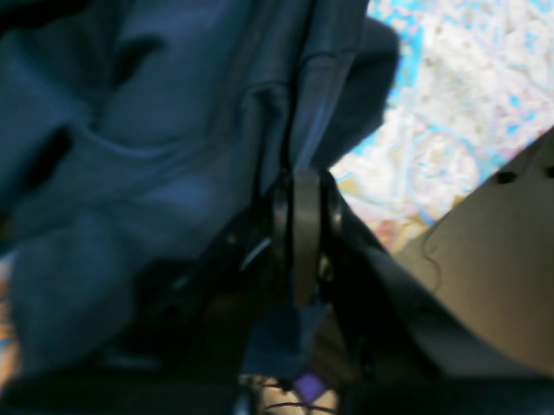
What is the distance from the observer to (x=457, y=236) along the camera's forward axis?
1310mm

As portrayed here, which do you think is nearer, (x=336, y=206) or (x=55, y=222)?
(x=336, y=206)

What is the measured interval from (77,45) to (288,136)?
0.353 feet

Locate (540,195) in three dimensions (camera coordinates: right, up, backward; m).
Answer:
(1.357, 0.061, -1.490)

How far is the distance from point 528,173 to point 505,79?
1.58 metres

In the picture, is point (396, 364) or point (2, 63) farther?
point (2, 63)

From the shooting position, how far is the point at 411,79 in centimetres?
24.7

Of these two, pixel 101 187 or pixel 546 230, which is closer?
pixel 101 187

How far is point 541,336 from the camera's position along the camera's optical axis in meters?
1.45

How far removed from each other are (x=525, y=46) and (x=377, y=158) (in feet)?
0.76

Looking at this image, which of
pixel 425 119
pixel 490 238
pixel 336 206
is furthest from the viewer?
pixel 490 238

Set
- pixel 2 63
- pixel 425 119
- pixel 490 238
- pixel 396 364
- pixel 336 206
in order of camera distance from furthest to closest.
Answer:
pixel 490 238 > pixel 425 119 > pixel 2 63 > pixel 336 206 > pixel 396 364

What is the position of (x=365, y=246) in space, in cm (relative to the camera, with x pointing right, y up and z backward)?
(2.3, -1.0, -7.9)

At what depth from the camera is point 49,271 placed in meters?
0.14

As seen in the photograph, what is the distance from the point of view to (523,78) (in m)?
0.29

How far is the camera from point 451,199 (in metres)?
0.25

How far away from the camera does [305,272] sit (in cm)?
9.6

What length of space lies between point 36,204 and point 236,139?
0.09 metres

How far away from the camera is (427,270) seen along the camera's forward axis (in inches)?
49.45

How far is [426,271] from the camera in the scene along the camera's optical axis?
1.25m

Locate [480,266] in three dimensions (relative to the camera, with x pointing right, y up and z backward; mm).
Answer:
(927, -267, -1344)

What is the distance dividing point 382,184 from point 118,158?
6.84 inches

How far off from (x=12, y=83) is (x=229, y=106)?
0.294 feet
